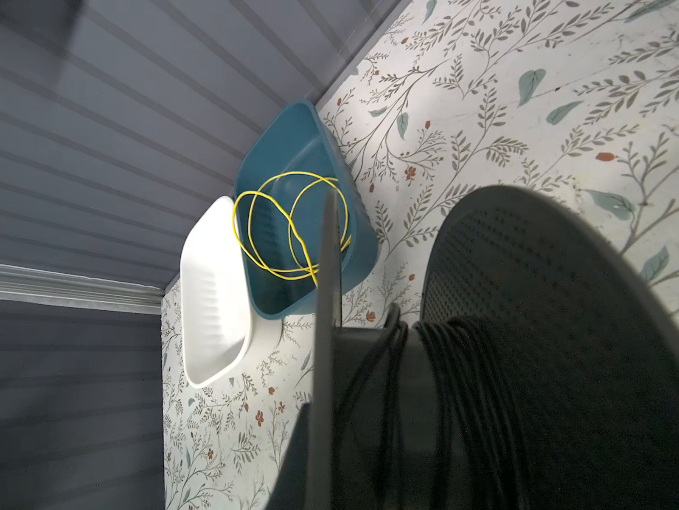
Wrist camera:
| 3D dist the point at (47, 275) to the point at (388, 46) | 72 cm |
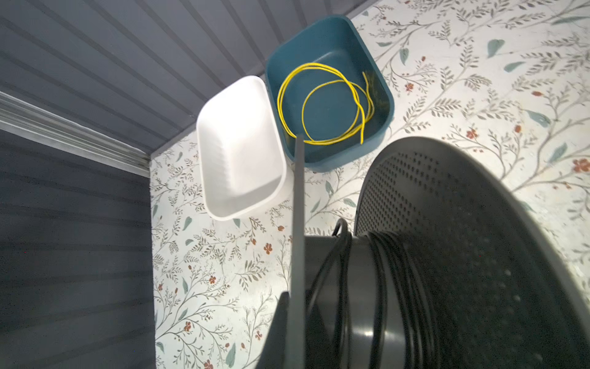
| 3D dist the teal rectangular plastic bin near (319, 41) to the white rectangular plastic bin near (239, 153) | 25 cm |
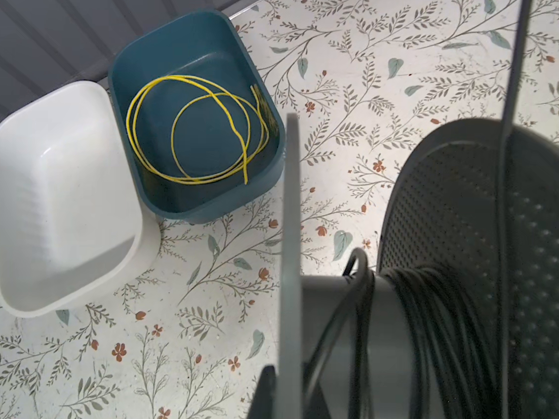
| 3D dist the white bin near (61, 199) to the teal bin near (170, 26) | 25 cm |
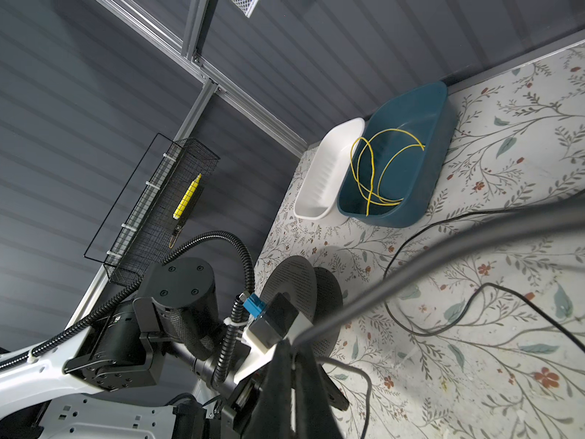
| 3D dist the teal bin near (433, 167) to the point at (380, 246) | 15 cm |
